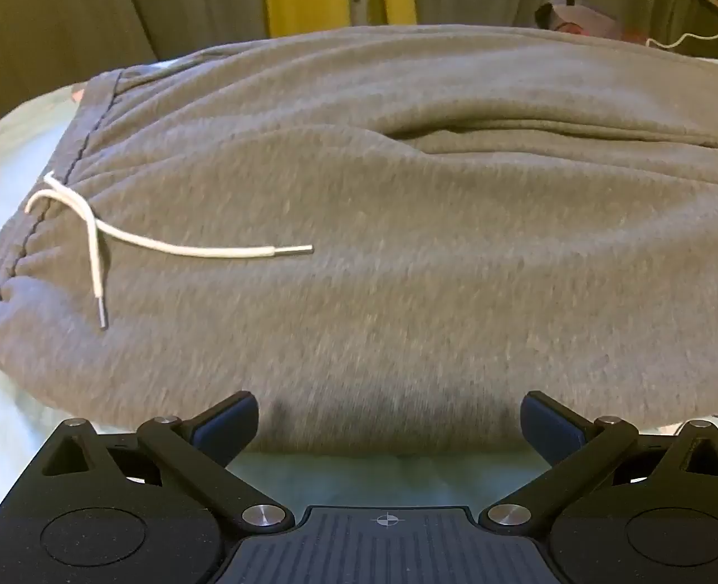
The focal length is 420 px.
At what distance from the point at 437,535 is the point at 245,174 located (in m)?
0.233

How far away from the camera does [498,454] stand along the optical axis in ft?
0.530

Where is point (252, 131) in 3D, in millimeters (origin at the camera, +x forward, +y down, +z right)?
(274, -112, -76)

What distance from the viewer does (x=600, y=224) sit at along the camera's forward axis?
0.699ft

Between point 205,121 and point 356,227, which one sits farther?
point 205,121

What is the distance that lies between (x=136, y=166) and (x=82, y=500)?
26.9 cm

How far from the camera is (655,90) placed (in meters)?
0.299

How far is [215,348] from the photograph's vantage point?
189 millimetres

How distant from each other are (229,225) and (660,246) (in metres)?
0.244

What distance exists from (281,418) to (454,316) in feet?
0.296

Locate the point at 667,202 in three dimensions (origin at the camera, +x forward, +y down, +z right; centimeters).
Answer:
(21.2, -5.8, 19.6)

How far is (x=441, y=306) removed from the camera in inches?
7.58

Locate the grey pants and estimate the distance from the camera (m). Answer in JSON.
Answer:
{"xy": [413, 237], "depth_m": 0.216}

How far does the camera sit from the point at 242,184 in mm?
244

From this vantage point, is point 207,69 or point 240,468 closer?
point 240,468

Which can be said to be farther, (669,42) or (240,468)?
(669,42)

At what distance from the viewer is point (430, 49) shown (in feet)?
1.097

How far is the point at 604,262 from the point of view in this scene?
0.192 meters
